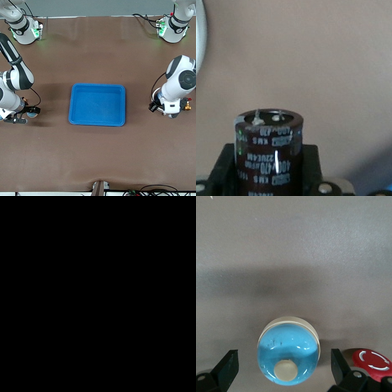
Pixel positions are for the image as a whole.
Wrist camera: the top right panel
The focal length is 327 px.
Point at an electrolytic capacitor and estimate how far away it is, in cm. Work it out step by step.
Position in the image: (267, 170)
Edge pixels: (236, 172), (302, 172)
Apparent size = 302 − 236 = 66 px
Real size ≈ 2.8 cm
Distance = focal length × real size ÷ apparent size = 327 × 2.8 ÷ 66 = 13.9 cm
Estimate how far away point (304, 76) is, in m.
0.28
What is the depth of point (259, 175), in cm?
13.0
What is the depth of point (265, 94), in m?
0.28
